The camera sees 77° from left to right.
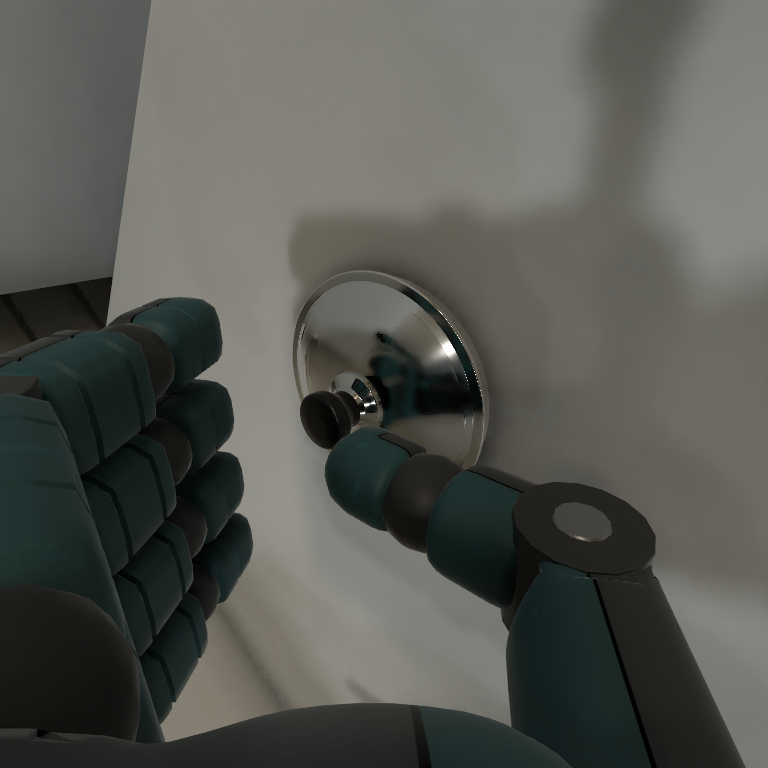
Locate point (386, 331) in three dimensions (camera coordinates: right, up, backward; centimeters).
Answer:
(0.1, 2.0, -18.8)

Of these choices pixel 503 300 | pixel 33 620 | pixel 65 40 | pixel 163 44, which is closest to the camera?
pixel 33 620

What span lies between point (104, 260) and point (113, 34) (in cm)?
20.4

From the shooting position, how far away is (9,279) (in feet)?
1.351

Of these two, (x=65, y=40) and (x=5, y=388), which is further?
(x=65, y=40)

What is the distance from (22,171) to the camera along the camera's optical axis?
34.8 cm

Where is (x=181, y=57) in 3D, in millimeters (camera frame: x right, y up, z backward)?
(-99, 160, -237)

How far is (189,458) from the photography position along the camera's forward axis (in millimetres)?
143

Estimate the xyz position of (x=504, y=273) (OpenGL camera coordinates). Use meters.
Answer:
(0.042, 0.038, -0.169)

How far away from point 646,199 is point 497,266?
0.049 m

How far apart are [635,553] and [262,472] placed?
0.839ft

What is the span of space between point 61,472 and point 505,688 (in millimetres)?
245

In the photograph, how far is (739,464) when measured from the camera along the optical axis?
0.142 meters

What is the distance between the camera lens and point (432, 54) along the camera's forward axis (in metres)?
0.160

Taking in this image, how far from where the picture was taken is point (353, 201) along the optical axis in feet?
0.656

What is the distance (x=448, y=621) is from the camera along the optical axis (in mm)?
250

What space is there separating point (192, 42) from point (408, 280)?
6.29 inches

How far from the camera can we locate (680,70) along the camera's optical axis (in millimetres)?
122

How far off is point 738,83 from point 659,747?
0.140 meters

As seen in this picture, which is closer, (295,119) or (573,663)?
(573,663)

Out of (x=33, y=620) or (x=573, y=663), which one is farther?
(x=573, y=663)

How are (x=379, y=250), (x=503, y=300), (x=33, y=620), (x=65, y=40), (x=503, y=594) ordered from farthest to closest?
(x=65, y=40)
(x=379, y=250)
(x=503, y=300)
(x=503, y=594)
(x=33, y=620)

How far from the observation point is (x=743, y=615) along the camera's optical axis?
156 millimetres
